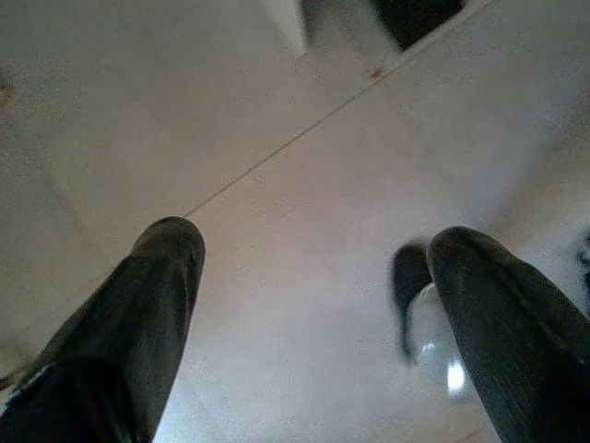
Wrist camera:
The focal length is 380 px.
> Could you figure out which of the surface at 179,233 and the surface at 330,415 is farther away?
the surface at 330,415
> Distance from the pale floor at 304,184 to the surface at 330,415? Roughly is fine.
38 centimeters
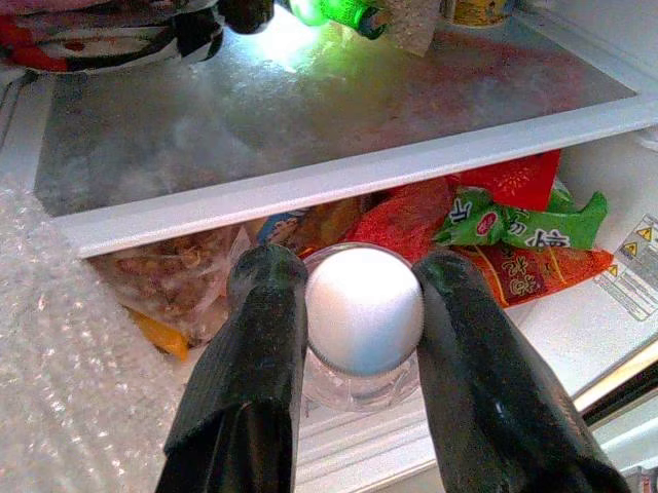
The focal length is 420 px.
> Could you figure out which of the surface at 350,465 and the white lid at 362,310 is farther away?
the surface at 350,465
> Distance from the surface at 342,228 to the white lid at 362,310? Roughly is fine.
29 centimeters
